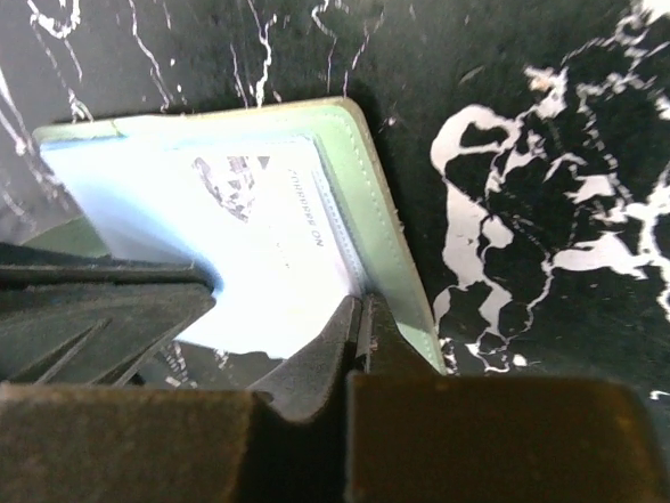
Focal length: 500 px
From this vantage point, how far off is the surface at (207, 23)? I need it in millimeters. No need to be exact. About 127mm.
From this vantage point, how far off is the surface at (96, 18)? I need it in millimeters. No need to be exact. About 151mm.
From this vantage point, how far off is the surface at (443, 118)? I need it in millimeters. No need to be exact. About 105mm.
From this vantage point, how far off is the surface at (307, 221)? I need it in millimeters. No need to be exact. About 144mm.
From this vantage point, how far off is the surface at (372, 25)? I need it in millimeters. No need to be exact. About 102mm.
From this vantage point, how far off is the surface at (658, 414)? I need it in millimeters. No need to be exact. About 119mm.
